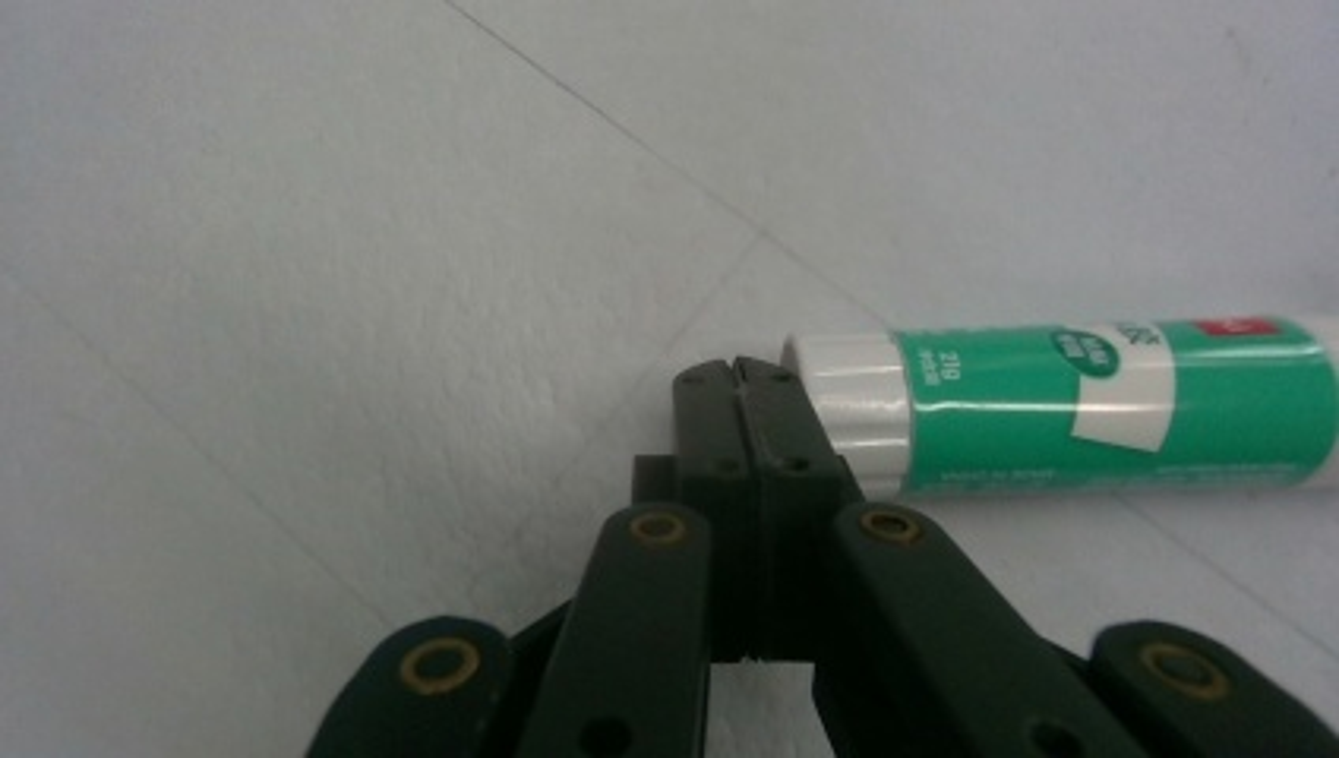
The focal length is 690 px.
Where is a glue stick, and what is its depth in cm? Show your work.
Location: (1128, 402)
Opposite edges: (1060, 325), (1065, 486)
Apparent size = √((1065 − 1060)² + (486 − 325)²) = 161 px
Physical size ≈ 2.5 cm
Distance from the camera = focal length × physical size / apparent size = 690 × 2.5 / 161 = 10.7 cm
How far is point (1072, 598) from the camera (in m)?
0.112
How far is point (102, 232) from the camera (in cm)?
12.8
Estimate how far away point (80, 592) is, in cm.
11.6
